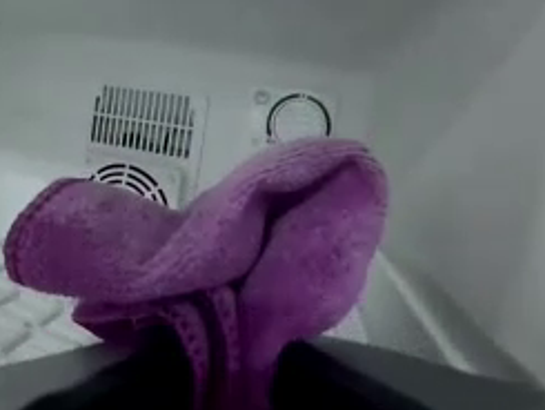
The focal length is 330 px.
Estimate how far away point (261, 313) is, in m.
0.086
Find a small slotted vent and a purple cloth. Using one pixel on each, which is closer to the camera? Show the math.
Small slotted vent: at (132, 121), depth ~ 23.7 cm
Purple cloth: at (261, 264), depth ~ 9.0 cm
Compare the depths: 9.0 < 23.7
Closer to the camera: purple cloth
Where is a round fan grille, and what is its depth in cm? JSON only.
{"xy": [123, 174], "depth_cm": 24.3}
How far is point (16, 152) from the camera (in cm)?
26.0
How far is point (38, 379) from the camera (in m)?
0.055
